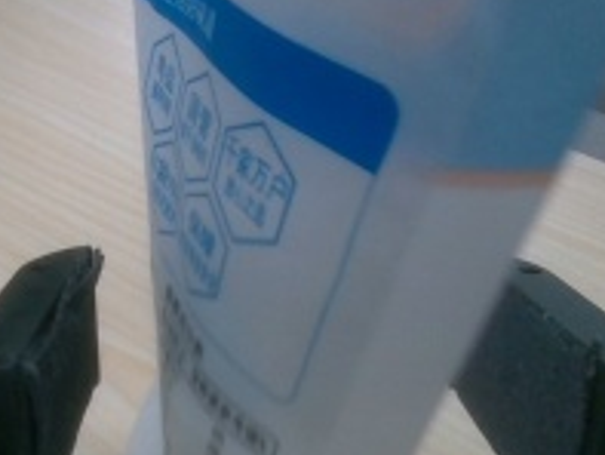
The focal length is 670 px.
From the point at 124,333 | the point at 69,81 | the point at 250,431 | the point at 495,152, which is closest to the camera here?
the point at 495,152

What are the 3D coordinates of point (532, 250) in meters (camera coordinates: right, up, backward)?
(0.111, -0.012, -0.344)

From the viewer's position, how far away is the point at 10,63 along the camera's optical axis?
37.3cm

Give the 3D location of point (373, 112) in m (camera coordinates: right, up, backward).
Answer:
(0.005, 0.009, -0.056)

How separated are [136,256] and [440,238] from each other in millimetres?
221

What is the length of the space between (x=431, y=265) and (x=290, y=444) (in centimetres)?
2.9

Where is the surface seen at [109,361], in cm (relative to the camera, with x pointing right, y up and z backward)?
(-6.5, -4.5, -21.7)

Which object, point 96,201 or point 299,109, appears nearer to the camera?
point 299,109

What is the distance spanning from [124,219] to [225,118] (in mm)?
224

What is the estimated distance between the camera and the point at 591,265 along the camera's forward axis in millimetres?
344

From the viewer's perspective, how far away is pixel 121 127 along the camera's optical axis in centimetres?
34.3

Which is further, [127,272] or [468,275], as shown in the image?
[127,272]

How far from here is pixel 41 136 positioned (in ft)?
1.043

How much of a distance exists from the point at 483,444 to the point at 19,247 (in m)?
0.184

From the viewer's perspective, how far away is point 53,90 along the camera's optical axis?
1.175ft

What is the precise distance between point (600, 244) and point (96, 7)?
359 mm

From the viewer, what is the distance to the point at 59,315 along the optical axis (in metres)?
0.078

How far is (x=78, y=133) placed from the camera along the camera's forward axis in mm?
329

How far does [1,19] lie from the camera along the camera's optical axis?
41.8 centimetres

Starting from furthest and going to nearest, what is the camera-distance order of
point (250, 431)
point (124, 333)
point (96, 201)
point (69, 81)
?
point (69, 81) > point (96, 201) > point (124, 333) > point (250, 431)

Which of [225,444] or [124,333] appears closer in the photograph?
[225,444]

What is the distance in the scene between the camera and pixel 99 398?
20.4cm
